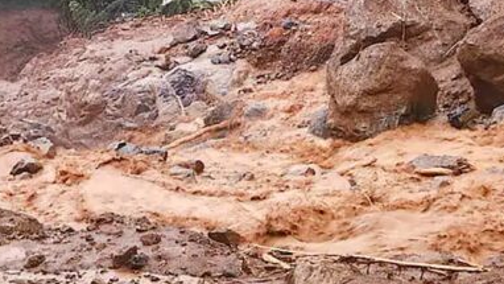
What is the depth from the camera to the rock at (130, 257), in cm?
832.0
